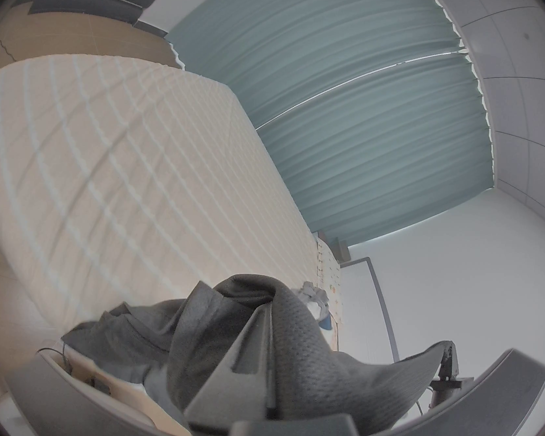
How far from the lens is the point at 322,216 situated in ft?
6.218

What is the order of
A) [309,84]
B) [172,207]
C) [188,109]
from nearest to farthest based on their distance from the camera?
[172,207], [188,109], [309,84]

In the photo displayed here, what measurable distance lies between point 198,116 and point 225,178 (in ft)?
1.004

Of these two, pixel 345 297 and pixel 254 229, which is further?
pixel 345 297

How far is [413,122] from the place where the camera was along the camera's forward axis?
3.909 feet

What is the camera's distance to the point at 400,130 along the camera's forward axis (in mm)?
1272

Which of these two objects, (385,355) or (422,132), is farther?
(422,132)

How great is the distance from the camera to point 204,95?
28.65 inches

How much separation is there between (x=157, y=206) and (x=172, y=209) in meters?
0.041

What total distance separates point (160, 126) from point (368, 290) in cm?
177.2

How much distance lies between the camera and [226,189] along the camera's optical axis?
63.5 cm

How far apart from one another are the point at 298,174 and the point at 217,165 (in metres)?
1.204

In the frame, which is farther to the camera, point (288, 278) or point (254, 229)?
point (288, 278)

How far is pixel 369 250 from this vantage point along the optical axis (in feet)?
5.765

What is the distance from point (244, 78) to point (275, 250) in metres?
1.615

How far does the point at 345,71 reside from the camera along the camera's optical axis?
1.144m

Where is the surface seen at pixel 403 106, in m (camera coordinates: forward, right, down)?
(1.154, 1.211, -1.043)

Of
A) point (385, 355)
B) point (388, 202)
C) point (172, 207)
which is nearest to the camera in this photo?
point (172, 207)

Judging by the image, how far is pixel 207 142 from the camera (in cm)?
63.1

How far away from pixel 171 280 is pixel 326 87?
175.1 cm

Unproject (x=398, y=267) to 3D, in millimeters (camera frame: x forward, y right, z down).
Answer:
(1357, 1205, 471)

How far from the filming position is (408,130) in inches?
48.97

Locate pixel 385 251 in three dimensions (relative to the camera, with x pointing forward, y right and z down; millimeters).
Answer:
(1614, 1223, 357)
